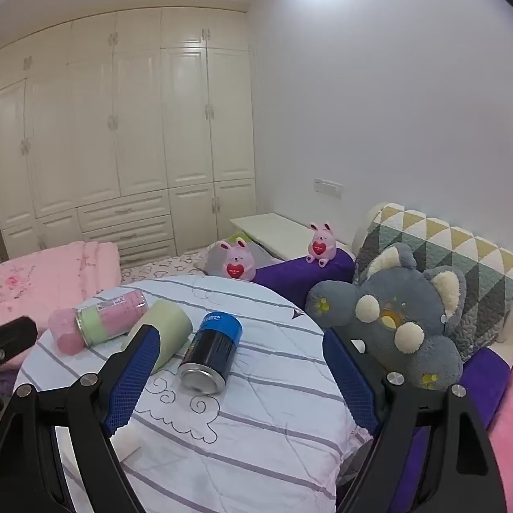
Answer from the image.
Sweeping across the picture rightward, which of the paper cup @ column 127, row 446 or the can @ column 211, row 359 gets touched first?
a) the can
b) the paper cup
b
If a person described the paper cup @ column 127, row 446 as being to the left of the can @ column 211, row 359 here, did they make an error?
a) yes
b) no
b
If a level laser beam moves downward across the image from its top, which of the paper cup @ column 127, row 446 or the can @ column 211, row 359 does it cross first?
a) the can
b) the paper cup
a
